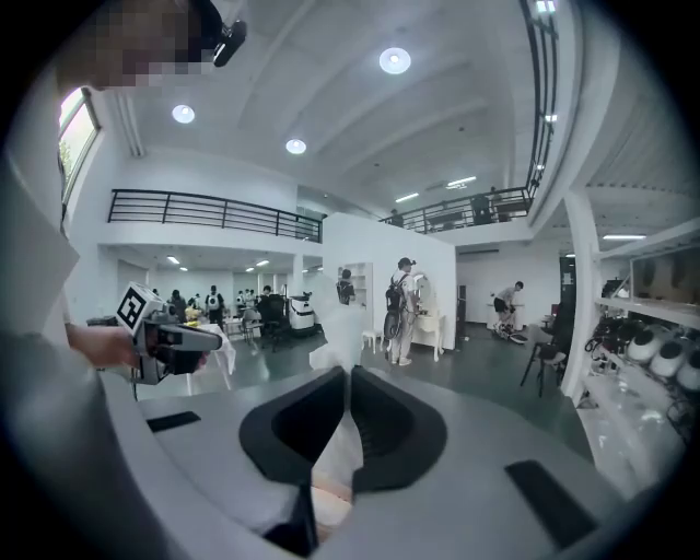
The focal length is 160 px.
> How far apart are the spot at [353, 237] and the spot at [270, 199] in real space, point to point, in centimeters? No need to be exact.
Roughly 280 cm.
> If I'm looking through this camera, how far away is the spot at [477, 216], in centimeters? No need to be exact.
370 cm.
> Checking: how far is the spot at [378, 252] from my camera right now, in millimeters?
Roughly 3793 mm from the viewpoint.
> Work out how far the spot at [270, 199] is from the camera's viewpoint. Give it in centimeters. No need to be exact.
Somewhere near 432 cm.
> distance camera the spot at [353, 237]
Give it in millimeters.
Estimated at 4260 mm.
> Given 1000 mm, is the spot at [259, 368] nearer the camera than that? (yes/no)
No
